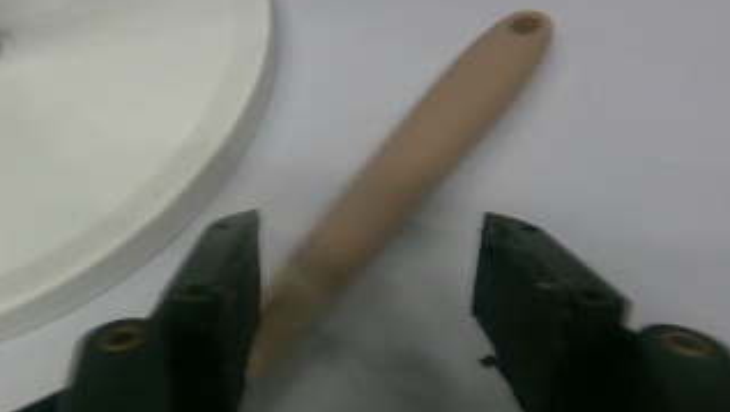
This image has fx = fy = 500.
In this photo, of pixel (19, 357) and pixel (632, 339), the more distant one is pixel (19, 357).
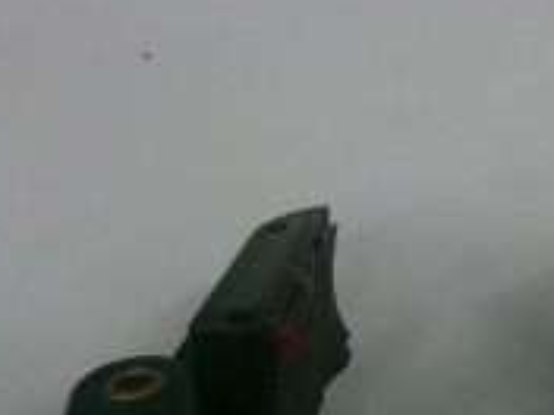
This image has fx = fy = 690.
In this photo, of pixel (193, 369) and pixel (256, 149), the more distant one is pixel (256, 149).
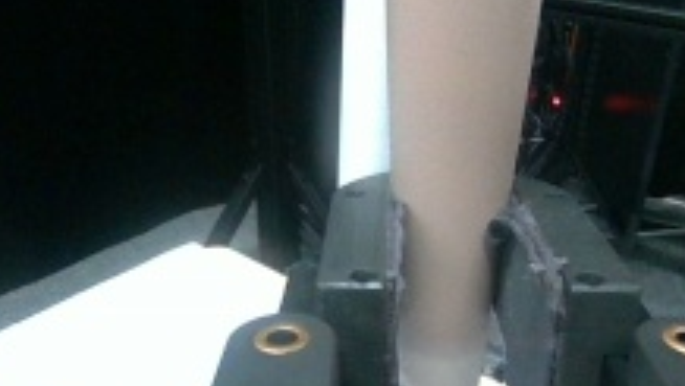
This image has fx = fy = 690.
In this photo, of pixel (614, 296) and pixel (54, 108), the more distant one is pixel (54, 108).
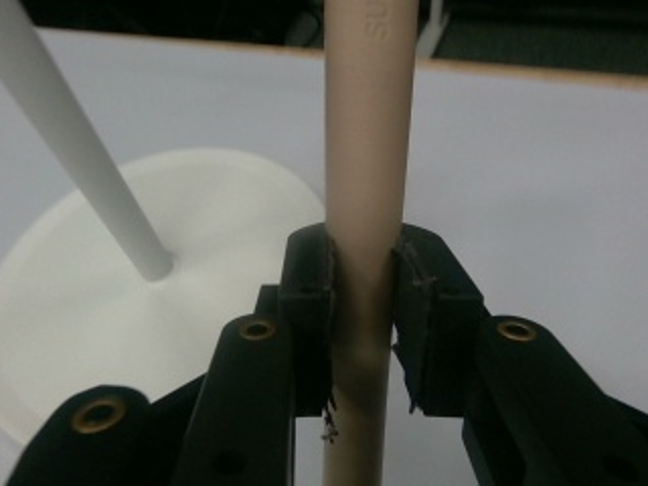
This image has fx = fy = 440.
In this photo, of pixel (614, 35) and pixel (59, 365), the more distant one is pixel (614, 35).
